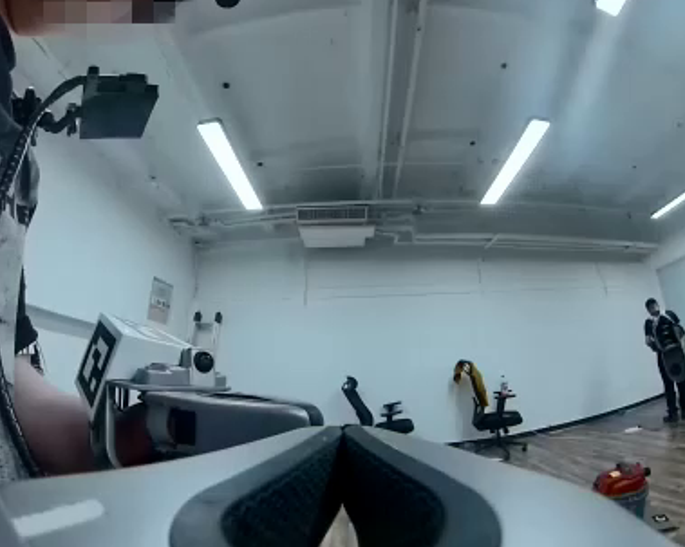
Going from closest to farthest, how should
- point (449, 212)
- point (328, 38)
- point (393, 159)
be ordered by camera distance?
point (328, 38) < point (393, 159) < point (449, 212)

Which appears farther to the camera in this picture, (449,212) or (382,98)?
(449,212)

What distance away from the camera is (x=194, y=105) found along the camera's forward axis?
222.3cm

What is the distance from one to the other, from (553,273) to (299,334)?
13.613 ft

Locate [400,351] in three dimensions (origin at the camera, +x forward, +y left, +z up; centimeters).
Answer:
(359.9, -79.2, -105.7)

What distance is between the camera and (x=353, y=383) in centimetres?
323.4

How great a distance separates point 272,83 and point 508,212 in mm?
3704

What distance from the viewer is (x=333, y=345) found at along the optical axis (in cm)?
368.8

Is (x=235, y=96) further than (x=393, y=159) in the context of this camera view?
No

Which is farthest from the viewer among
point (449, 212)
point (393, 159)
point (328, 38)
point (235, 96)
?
point (449, 212)

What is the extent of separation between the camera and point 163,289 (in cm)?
337.4

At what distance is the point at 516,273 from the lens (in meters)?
3.860

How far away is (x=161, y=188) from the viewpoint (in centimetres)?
280.5

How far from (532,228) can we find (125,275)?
5.649 m

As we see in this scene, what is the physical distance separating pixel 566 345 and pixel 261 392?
4.608 meters

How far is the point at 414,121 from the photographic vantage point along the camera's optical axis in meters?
2.820

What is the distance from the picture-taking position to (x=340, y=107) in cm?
254.2

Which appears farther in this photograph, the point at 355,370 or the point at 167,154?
the point at 355,370

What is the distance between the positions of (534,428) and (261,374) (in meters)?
3.977

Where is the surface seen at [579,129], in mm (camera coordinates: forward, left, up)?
(2650, -2999, 1904)

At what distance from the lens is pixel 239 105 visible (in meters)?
2.407

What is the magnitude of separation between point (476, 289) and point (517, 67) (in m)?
2.876

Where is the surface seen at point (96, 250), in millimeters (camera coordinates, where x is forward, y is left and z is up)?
(2286, 2539, 284)
